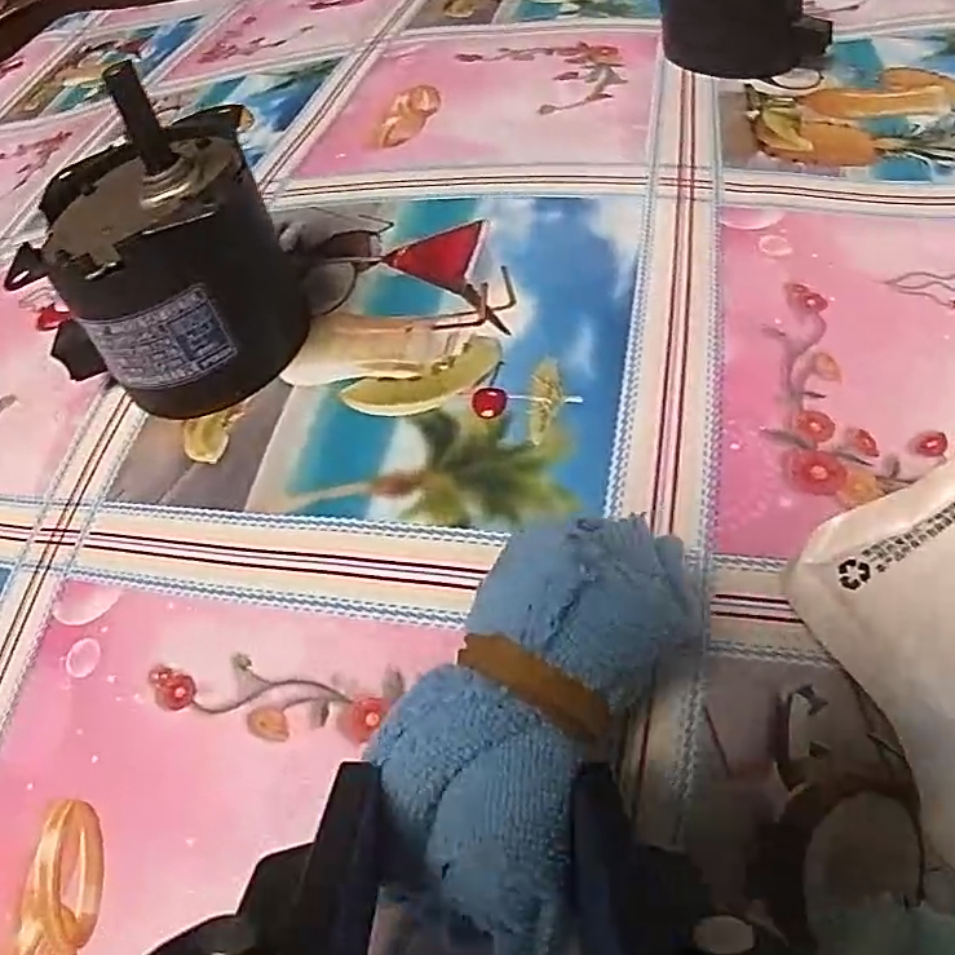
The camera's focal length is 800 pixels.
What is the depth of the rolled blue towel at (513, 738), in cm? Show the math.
Actual size ≈ 6.7 cm
Endpoints: (440, 912), (607, 518)
Size in the image = √((607 - 440)² + (912 - 518)²) = 428 px
Distance from the camera = focal length × actual size / size in the image = 800 × 6.7 / 428 = 12.5 cm
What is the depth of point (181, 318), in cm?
17.2
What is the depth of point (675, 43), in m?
0.260
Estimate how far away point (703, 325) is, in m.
0.185
